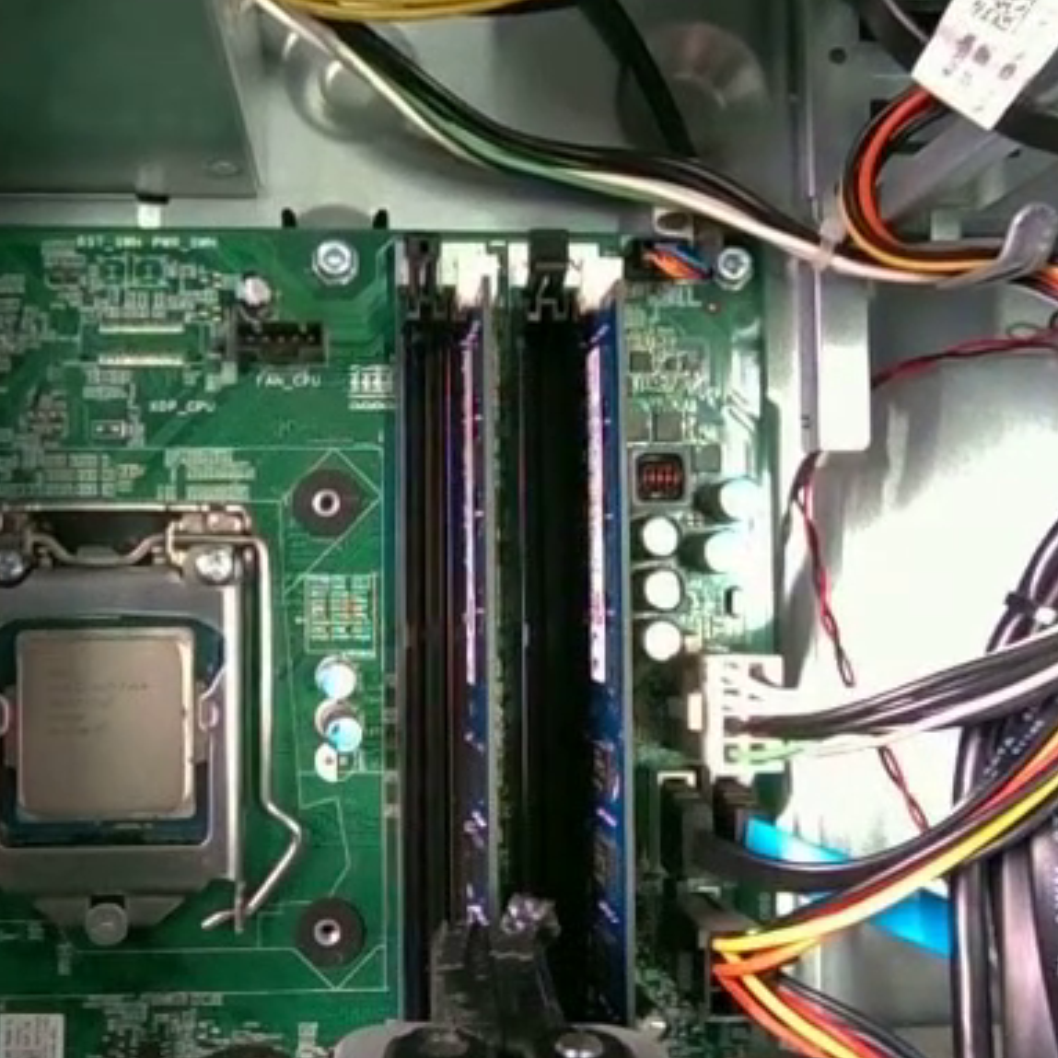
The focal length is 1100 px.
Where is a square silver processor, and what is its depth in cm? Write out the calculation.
Position in the image: (109, 727)
Edge pixels: (103, 627), (107, 820)
Size in the image = sqrt((107 - 103)**2 + (820 - 627)**2) = 193 px
True size ~ 3.3 cm
Depth = focal length * true size / size in the image = 1100 * 3.3 / 193 = 18.8 cm
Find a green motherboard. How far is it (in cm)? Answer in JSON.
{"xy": [92, 360], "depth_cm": 19.4}
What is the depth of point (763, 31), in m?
0.214
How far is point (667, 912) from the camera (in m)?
0.191
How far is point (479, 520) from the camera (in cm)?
18.7
